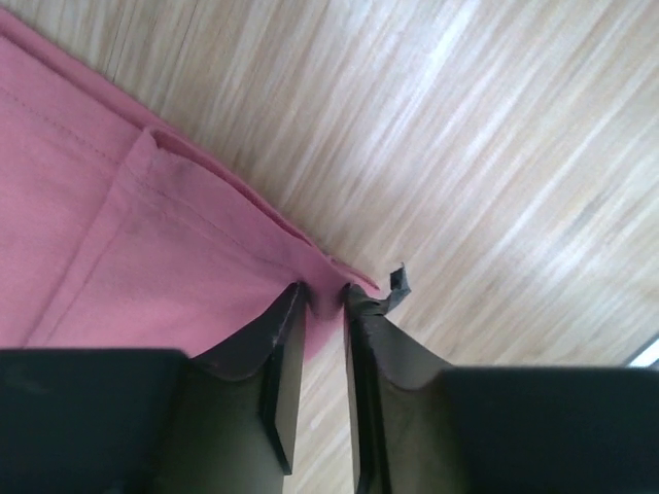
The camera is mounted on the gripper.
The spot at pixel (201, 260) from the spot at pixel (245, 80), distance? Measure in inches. 2.6 inches or so.
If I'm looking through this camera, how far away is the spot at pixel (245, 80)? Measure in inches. About 4.9 inches from the camera.
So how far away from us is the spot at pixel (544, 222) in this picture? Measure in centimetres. Looks like 15.6 centimetres.
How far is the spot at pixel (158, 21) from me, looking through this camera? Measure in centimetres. 11.4 centimetres from the camera.
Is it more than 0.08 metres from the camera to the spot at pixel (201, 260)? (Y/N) Y
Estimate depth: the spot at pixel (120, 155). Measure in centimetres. The depth is 12.8 centimetres.
